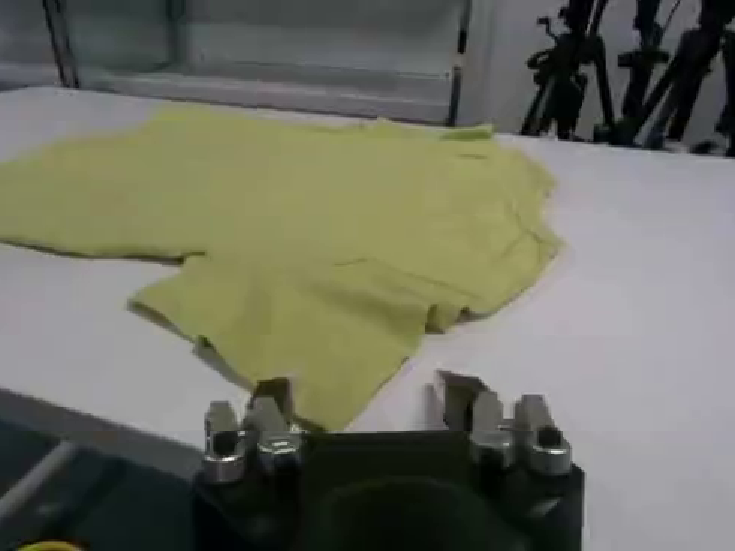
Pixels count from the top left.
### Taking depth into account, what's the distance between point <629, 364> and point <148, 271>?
29.4 cm

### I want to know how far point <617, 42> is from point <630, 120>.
38.7 cm

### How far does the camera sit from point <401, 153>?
55.6 cm

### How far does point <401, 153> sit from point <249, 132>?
19.8 cm

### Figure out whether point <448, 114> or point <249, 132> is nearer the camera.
point <249, 132>

